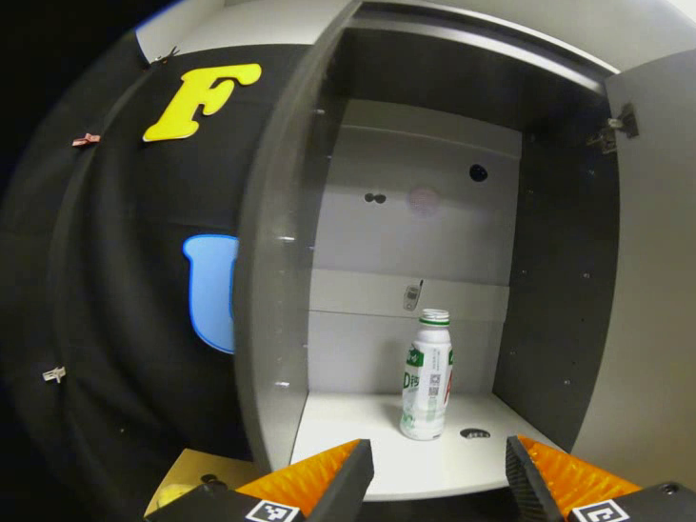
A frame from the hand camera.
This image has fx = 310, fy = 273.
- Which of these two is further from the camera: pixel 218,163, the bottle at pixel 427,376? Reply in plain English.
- Of pixel 218,163 and the bottle at pixel 427,376, the one farther from the camera is pixel 218,163.
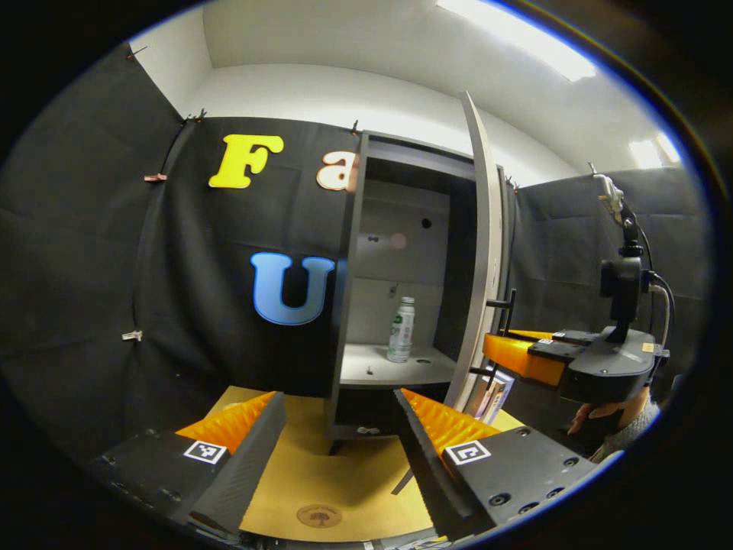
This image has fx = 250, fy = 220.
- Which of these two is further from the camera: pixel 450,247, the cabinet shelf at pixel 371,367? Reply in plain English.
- Of pixel 450,247 and the cabinet shelf at pixel 371,367, the one farther from the camera is pixel 450,247.
